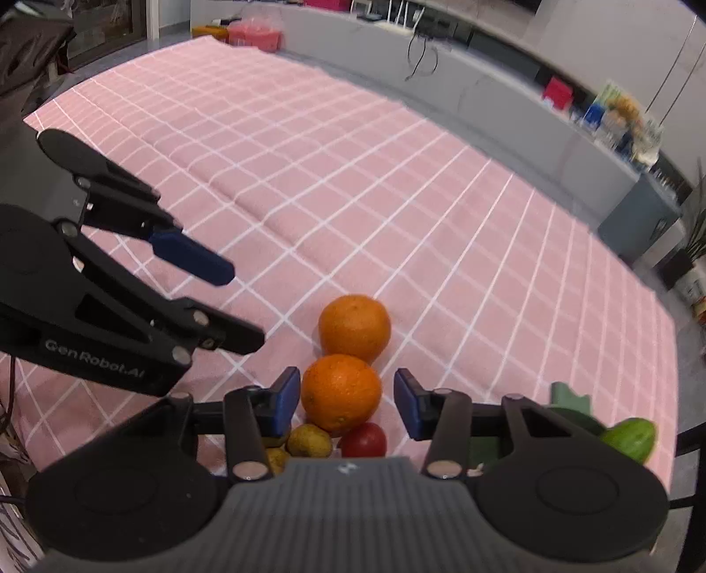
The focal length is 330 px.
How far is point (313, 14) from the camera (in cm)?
131.8
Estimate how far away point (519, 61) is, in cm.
120.3
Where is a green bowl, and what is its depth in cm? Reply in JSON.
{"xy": [569, 401], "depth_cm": 14.5}
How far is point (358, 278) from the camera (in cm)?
26.0
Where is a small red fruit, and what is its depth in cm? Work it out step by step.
Location: (363, 440)
Endpoints: (339, 439), (387, 439)
Span in the image = 387 - 339 = 48 px
Real span ≈ 2.7 cm
Distance from the camera = focal length · real span / span in the image = 330 · 2.7 / 48 = 18.6 cm
